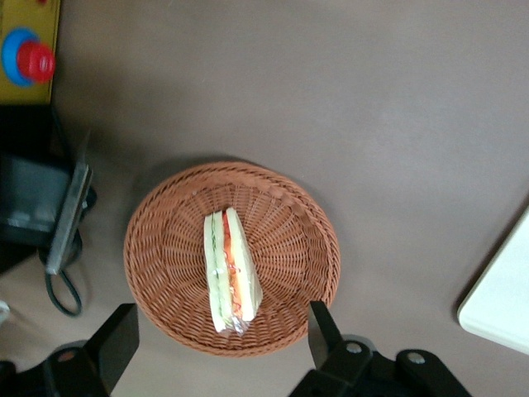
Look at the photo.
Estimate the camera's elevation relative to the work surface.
around 43.9 centimeters
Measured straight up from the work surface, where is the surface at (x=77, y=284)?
around 0.0 centimeters
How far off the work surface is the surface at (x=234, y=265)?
around 8.6 centimeters
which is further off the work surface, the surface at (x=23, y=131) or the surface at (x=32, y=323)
the surface at (x=23, y=131)
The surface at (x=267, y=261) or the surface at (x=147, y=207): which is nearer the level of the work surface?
the surface at (x=267, y=261)
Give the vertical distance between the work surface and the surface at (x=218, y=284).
around 9.7 centimeters
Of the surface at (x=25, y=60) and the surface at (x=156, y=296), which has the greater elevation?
the surface at (x=25, y=60)
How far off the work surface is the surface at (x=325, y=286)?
around 5.1 centimeters
